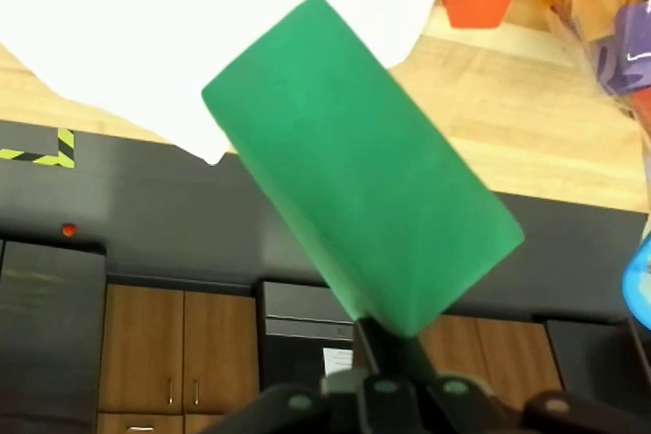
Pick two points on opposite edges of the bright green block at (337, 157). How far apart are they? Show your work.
Physical size ≈ 7.9 cm
Endpoints: (245, 50), (458, 297)
Apparent size = √((458 - 245)² + (297 - 50)²) = 326 px
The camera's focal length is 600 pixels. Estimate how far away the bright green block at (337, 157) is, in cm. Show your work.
Distance = focal length · physical size / apparent size = 600 · 7.9 / 326 = 14.5 cm
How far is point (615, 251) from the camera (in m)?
2.62
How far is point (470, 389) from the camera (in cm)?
12.6
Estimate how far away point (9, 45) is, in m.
0.43
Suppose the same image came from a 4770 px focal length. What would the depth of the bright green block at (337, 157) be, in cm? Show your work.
Distance = focal length · physical size / apparent size = 4770 · 7.9 / 326 = 115.6 cm
